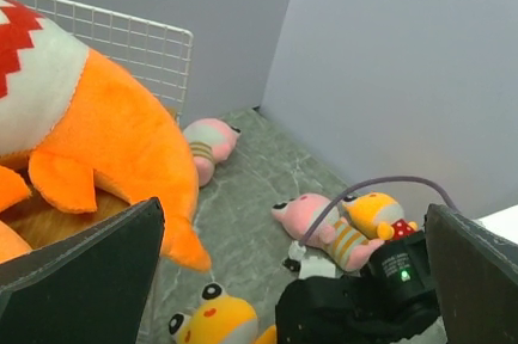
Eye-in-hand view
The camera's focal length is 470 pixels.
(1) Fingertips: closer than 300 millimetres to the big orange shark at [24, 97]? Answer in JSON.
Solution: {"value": true}
